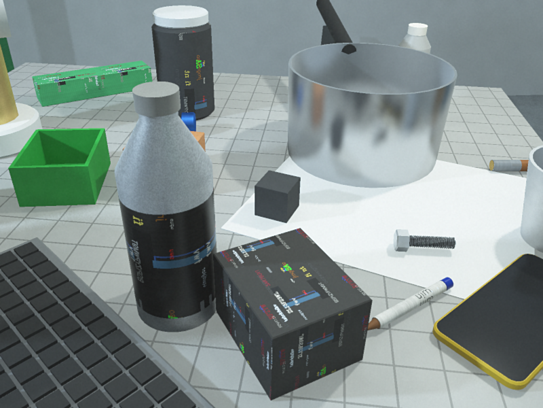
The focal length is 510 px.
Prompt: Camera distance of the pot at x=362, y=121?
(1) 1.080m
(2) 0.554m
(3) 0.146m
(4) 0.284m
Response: 2

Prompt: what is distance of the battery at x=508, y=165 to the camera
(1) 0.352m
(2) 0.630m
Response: 2

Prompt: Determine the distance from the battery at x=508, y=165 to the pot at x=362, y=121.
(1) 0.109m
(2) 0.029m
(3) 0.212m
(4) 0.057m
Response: 3

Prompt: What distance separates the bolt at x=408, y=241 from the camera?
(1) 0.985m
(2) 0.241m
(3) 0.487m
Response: 3

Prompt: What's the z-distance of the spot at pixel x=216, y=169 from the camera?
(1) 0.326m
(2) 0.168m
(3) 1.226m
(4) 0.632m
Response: 4

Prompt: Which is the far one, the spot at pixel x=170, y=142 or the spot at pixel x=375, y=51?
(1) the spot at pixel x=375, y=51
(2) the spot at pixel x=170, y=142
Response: 1

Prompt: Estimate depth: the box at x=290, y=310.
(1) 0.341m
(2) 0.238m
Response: 1

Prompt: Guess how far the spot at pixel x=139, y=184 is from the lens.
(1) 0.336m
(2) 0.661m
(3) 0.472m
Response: 1

